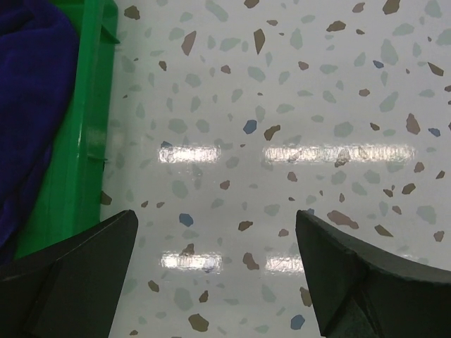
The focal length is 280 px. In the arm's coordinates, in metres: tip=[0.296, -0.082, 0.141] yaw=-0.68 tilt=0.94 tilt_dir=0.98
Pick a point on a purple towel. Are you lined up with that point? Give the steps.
Purple towel: pixel (38, 36)
Spot straight below the gripper: (235, 208)
Offset right in the picture: about -0.204 m
Offset up in the picture: about 0.178 m
Picture right, in the arm's axes = (cos(yaw), sin(yaw)) = (cos(-0.68), sin(-0.68)) = (0.778, -0.629)
Picture up, in the arm's axes = (-sin(yaw), cos(yaw)) = (0.629, 0.778)
Move = offset right * picture right + offset up * picture up = -0.204 * (0.778, -0.629) + 0.178 * (0.629, 0.778) = (-0.047, 0.267) m
Goal = tip + move = (0.296, -0.082) + (-0.047, 0.267) = (0.249, 0.185) m
Distance to move = sqrt((-0.047)^2 + 0.267^2) = 0.271 m
Lined up (within 0.02 m)? 0.271 >= 0.02, so no
